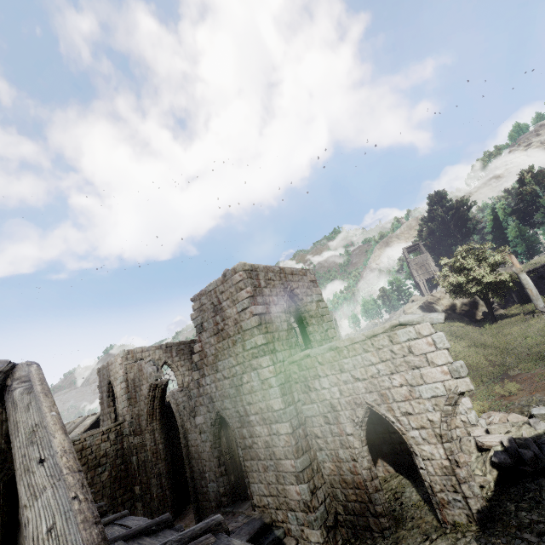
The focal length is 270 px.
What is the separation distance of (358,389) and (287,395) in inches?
110

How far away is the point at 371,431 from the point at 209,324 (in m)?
8.93

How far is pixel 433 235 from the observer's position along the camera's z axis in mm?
53531

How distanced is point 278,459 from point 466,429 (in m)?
7.04

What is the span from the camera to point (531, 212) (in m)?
40.3

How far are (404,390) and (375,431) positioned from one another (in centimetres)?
501

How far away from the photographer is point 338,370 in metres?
10.1

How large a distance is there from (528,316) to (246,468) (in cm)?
2230

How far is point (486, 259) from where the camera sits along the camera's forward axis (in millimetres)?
24922

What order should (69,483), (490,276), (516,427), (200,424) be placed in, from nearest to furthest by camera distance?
1. (69,483)
2. (516,427)
3. (200,424)
4. (490,276)

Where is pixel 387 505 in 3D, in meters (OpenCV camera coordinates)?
(3.75, 7.62, 8.91)

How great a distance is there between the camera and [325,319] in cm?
1512

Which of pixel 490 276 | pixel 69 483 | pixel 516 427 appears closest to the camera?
pixel 69 483

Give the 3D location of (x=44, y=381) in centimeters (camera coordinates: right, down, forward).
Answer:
(-314, 151, 376)

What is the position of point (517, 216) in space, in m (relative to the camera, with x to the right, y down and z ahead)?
(37.82, -8.62, 42.09)

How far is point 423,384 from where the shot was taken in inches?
324

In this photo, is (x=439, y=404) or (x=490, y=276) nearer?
(x=439, y=404)

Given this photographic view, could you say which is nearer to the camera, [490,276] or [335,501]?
[335,501]

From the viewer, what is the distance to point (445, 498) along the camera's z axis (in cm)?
775

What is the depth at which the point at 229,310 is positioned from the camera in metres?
12.5

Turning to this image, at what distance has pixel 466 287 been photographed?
24.2m

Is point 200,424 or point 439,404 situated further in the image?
point 200,424

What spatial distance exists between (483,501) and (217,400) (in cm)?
989
